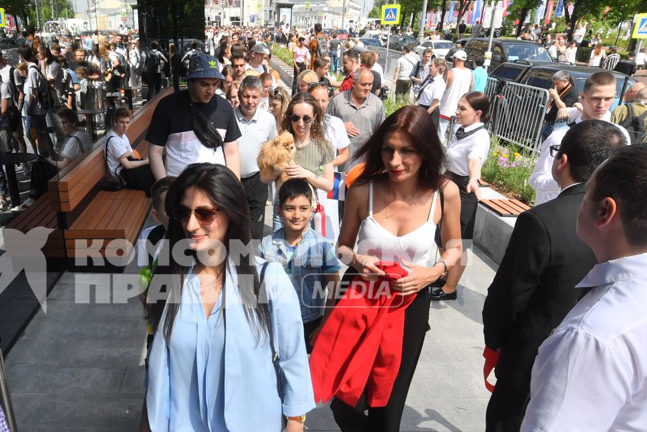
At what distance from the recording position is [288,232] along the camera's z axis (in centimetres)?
304

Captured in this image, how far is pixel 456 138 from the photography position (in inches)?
235

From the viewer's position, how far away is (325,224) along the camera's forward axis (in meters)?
4.25

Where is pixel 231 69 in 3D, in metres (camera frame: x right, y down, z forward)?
(-2.09, -3.13, 12.00)

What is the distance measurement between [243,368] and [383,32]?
185ft

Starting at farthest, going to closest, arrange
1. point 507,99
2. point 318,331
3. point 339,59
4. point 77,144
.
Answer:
point 339,59 → point 507,99 → point 77,144 → point 318,331

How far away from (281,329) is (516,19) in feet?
175

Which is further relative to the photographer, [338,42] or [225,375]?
[338,42]

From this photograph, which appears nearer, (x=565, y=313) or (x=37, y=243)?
(x=565, y=313)

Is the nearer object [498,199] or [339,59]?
[498,199]

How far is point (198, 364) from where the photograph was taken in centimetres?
206

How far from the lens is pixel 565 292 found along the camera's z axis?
2.41 m

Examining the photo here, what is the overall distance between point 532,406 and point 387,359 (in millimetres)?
1416

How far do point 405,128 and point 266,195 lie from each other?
114 inches

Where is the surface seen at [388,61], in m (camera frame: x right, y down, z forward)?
(2.04, -5.30, 20.65)

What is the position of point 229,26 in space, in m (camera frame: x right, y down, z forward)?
(-7.90, -15.09, 44.94)

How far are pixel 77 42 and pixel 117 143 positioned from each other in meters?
3.33

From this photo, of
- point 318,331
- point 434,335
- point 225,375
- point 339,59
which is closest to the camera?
point 225,375

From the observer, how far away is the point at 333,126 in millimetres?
5522

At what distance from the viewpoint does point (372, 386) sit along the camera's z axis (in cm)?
297

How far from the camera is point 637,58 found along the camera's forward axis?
23.1 metres

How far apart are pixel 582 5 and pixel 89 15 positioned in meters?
27.8

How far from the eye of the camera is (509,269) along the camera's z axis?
2.49m
